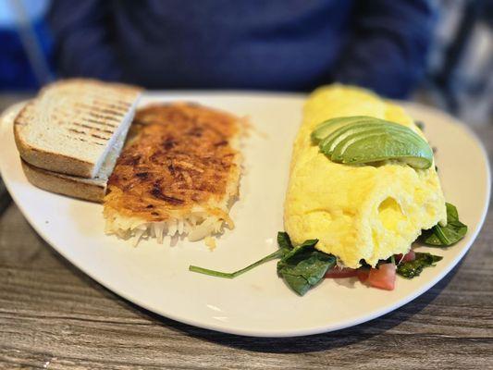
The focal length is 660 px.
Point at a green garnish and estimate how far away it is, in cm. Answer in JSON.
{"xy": [289, 265], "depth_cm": 41.1}
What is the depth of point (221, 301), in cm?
39.8
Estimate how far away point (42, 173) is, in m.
0.461
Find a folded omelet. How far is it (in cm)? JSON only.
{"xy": [358, 189], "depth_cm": 40.8}
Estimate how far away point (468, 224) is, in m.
0.438
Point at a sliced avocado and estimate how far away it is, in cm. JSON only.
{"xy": [371, 141], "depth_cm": 42.9}
